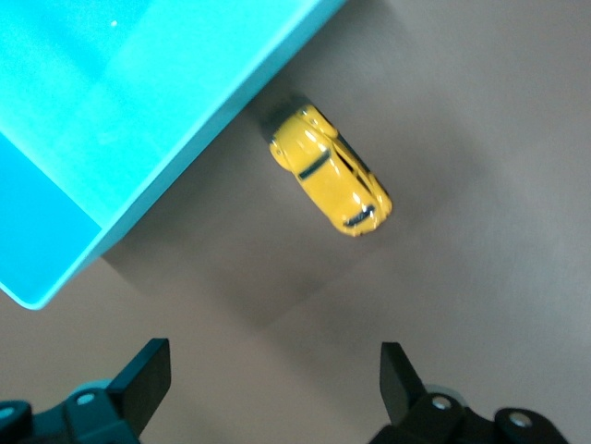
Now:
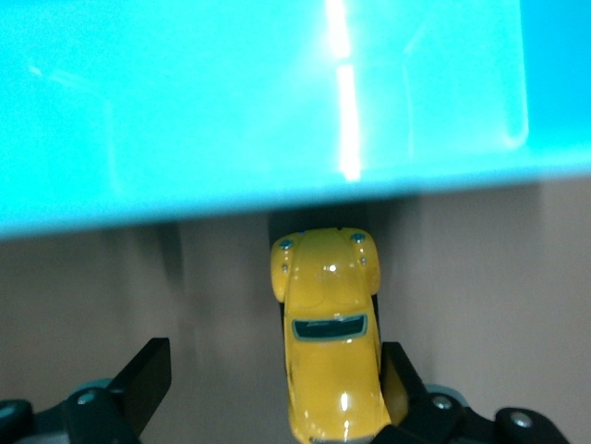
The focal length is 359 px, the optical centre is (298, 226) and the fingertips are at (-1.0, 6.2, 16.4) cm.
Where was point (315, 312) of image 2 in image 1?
[304, 163]
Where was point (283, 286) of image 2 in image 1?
[284, 161]
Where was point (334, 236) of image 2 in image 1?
[293, 119]
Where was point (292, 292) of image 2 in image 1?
[289, 161]
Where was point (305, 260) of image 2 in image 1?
[285, 142]
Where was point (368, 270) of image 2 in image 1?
[318, 122]
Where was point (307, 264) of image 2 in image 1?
[287, 143]
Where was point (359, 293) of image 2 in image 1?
[320, 140]
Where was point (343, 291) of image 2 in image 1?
[309, 142]
